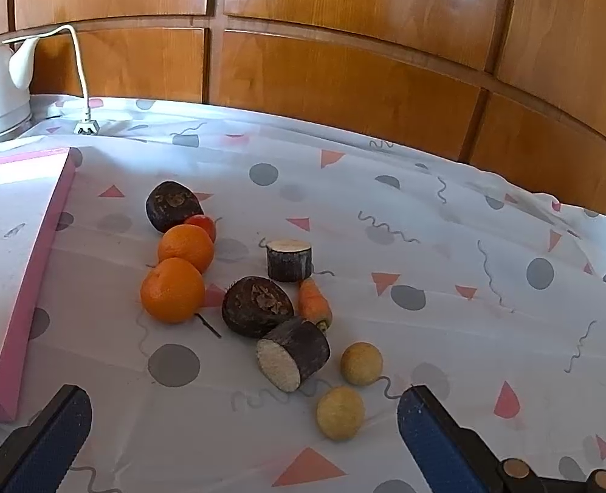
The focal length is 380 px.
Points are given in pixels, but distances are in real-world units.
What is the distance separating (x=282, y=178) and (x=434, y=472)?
1.135 ft

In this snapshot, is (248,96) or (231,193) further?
(248,96)

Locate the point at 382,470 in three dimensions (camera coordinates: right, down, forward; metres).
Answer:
(0.046, 0.115, 0.169)

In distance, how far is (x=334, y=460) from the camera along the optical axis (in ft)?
0.557

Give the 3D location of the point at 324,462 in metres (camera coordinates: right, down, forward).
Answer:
(0.015, 0.109, 0.167)

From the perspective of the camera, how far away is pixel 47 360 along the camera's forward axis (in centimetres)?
17.2

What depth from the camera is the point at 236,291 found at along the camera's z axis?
230 millimetres

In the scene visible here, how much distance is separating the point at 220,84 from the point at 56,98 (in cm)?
28.0

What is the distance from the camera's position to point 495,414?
21.2 centimetres

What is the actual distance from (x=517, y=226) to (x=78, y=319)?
45.0 centimetres

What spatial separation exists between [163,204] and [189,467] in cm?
20.6

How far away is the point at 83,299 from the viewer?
0.218 meters

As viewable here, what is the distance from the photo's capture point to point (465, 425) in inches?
7.96

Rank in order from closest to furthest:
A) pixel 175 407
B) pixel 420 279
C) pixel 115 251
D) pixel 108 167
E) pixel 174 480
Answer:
pixel 174 480 → pixel 175 407 → pixel 115 251 → pixel 420 279 → pixel 108 167

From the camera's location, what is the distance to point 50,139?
34.7 cm

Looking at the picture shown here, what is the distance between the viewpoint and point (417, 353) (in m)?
0.245

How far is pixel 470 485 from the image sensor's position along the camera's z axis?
0.209 ft

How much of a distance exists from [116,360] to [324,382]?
4.86 inches

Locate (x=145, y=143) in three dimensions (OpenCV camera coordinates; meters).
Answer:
(-0.170, -0.117, 0.376)

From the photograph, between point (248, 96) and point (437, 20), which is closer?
point (437, 20)

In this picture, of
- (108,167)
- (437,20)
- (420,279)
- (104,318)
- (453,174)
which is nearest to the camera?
(104,318)

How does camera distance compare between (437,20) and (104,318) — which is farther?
(437,20)
